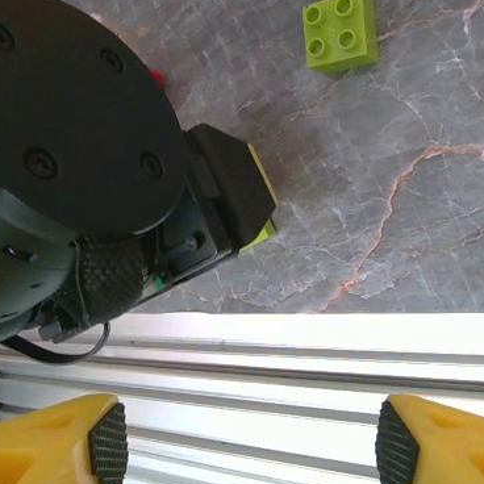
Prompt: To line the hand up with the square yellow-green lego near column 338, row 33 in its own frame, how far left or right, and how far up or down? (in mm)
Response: 44 mm to the right, 46 mm up

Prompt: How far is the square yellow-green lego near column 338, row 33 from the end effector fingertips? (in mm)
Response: About 208 mm

